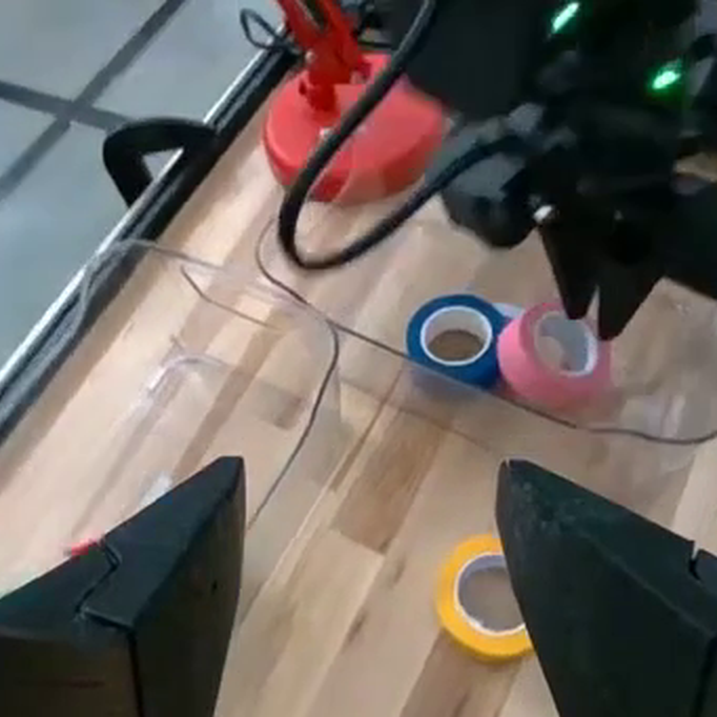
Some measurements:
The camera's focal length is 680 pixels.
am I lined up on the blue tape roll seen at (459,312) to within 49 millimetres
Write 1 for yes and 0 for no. 0
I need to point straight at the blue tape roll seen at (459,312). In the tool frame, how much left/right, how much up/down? right by 3.3 inches / down by 1.9 inches
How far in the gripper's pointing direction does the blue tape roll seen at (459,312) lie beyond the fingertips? 12.9 inches
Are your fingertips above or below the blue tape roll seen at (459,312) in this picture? below
